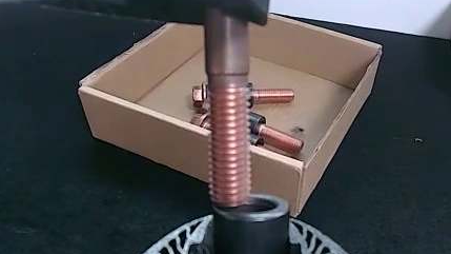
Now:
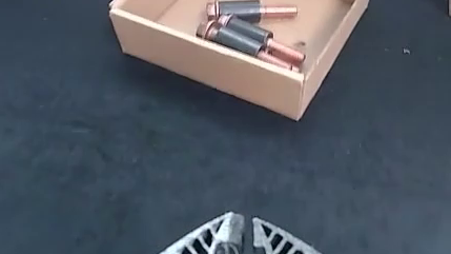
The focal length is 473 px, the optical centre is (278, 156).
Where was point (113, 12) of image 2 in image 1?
[82, 89]
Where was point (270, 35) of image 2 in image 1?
[263, 120]
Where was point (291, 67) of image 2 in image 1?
[288, 154]
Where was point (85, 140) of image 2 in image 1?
[29, 243]
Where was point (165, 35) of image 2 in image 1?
[140, 116]
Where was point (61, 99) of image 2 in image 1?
[8, 192]
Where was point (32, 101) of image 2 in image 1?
out of view
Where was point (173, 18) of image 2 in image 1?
[155, 101]
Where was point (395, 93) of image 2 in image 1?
[411, 186]
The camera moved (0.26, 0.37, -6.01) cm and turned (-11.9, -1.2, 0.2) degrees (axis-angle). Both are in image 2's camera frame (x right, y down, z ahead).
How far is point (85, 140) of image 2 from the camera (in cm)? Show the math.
Match in image 1: (29, 243)
Lens distortion: small
Without the rotation = (29, 243) rotated by (11.9, 1.2, -0.2) degrees = (46, 144)
Parallax in x = 46 − 85 = -39 px
Pixels from centre = 46 − 278 = -232 px
Depth = (focal length × move right − pixels from centre × move ahead) ÷ parallax = (473 × 0.26 − (-232) × (-6.01)) ÷ (-39) = (122.98 − 1394.32) ÷ (-39) = -1271.34 ÷ (-39) = 32.6 cm
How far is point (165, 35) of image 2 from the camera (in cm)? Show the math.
Match in image 1: (140, 116)
Lens distortion: small
Without the rotation = (140, 116) rotated by (11.9, 1.2, -0.2) degrees = (145, 15)
Parallax in x = 145 − 165 = -20 px
Pixels from centre = 145 − 278 = -133 px
Depth = (focal length × move right − pixels from centre × move ahead) ÷ parallax = (473 × 0.26 − (-133) × (-6.01)) ÷ (-20) = (122.98 − 799.33) ÷ (-20) = -676.35 ÷ (-20) = 33.8 cm
